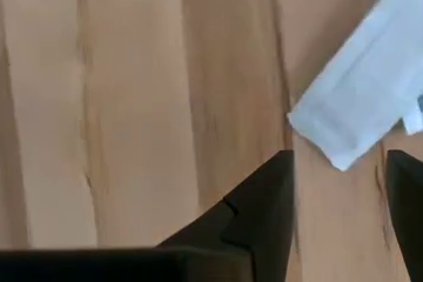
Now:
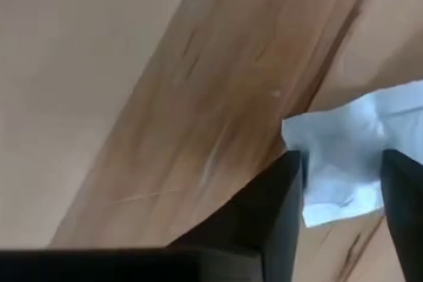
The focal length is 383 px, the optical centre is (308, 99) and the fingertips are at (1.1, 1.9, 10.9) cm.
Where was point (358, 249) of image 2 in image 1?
[381, 176]
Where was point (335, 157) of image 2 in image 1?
[329, 119]
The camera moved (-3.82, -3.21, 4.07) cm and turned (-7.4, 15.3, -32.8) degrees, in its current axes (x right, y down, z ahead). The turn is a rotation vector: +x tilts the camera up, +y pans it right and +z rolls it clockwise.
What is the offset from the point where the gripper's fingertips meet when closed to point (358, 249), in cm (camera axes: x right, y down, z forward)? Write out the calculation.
Match in image 1: (381, 176)
Lens distortion: small
Without the rotation = (381, 176) rotated by (7.4, -15.3, 32.8) degrees = (244, 126)
Parallax in y = 126 - 249 = -123 px
Pixels from centre = 126 - 99 = 27 px
Depth = (focal length · move down - pixels from centre · move ahead) / parallax = (383 · (-3.21) - 27 · 4.07) / (-123) = (-1229.43 - 109.89) / (-123) = -1339.32 / (-123) = 10.9 cm
Right of the camera = (x - centre x) · depth / focal length = (358 - 308) · 10.9 / 383 = 1.4 cm
Down from the camera = (y - centre y) · depth / focal length = (249 - 99) · 10.9 / 383 = 4.3 cm
Offset = (right, down, depth) - fingertips = (1.4, 4.3, 10.9) - (1.1, 1.9, 10.9) = (0.3, 2.4, 0.0) cm
Between the fingers? no
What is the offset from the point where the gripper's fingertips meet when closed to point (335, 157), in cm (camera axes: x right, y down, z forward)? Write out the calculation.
Match in image 1: (329, 119)
Lens distortion: small
Without the rotation = (329, 119) rotated by (7.4, -15.3, 32.8) degrees = (230, 51)
Parallax in y = 51 - 157 = -106 px
Pixels from centre = 51 - 99 = -48 px
Depth = (focal length · move down - pixels from centre · move ahead) / parallax = (383 · (-3.21) - (-48) · 4.07) / (-106) = (-1229.43 - (-195.36)) / (-106) = -1034.07 / (-106) = 9.8 cm
Right of the camera = (x - centre x) · depth / focal length = (335 - 308) · 9.8 / 383 = 0.7 cm
Down from the camera = (y - centre y) · depth / focal length = (157 - 99) · 9.8 / 383 = 1.5 cm
Offset = (right, down, depth) - fingertips = (0.7, 1.5, 9.8) - (1.1, 1.9, 10.9) = (-0.4, -0.4, -1.1) cm
Between the fingers? yes
